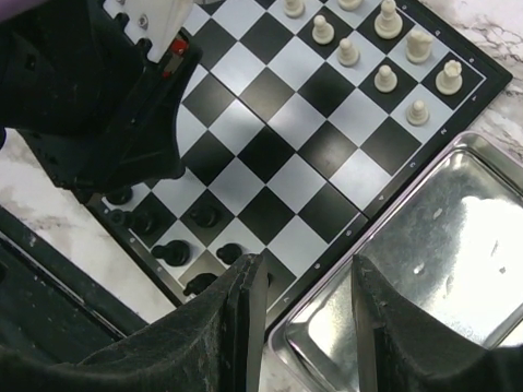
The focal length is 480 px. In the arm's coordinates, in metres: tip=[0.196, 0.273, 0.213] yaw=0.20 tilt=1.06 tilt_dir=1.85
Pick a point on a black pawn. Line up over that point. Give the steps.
Black pawn: at (171, 252)
Where the gripper would land: (357, 282)
Error right in the picture ≈ -0.129 m
Error up in the picture ≈ 0.022 m
Picture right, in the arm's axes = (cos(yaw), sin(yaw)) = (cos(0.20), sin(0.20)) = (0.980, 0.199)
Picture up, in the arm's axes = (-sin(yaw), cos(yaw)) = (-0.199, 0.980)
Move = error right · picture right + error up · picture up = -0.129 · (0.980, 0.199) + 0.022 · (-0.199, 0.980) = (-0.131, -0.004) m
Goal = tip + move = (0.196, 0.273) + (-0.131, -0.004) = (0.065, 0.269) m
Distance to move = √((-0.131)² + (-0.004)²) = 0.131 m
Lined up before moving (within 0.02 m)? 0.131 ≥ 0.02, so no
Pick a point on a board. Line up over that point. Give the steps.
Board: at (302, 147)
Where the gripper would land: (357, 282)
Error right in the picture ≈ -0.036 m
Error up in the picture ≈ 0.096 m
Picture right, in the arm's axes = (cos(yaw), sin(yaw)) = (cos(0.20), sin(0.20)) = (0.980, 0.199)
Picture up, in the arm's axes = (-sin(yaw), cos(yaw)) = (-0.199, 0.980)
Move = error right · picture right + error up · picture up = -0.036 · (0.980, 0.199) + 0.096 · (-0.199, 0.980) = (-0.054, 0.087) m
Goal = tip + move = (0.196, 0.273) + (-0.054, 0.087) = (0.142, 0.360) m
Distance to move = √((-0.054)² + 0.087²) = 0.102 m
Lined up before moving (within 0.02 m)? 0.102 ≥ 0.02, so no
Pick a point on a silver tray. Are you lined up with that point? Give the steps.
Silver tray: at (486, 251)
Where the gripper would land: (357, 282)
Error right in the picture ≈ 0.090 m
Error up in the picture ≈ 0.020 m
Picture right, in the arm's axes = (cos(yaw), sin(yaw)) = (cos(0.20), sin(0.20)) = (0.980, 0.199)
Picture up, in the arm's axes = (-sin(yaw), cos(yaw)) = (-0.199, 0.980)
Move = error right · picture right + error up · picture up = 0.090 · (0.980, 0.199) + 0.020 · (-0.199, 0.980) = (0.084, 0.038) m
Goal = tip + move = (0.196, 0.273) + (0.084, 0.038) = (0.280, 0.311) m
Distance to move = √(0.084² + 0.038²) = 0.092 m
Lined up (within 0.02 m)? 0.092 ≥ 0.02, so no
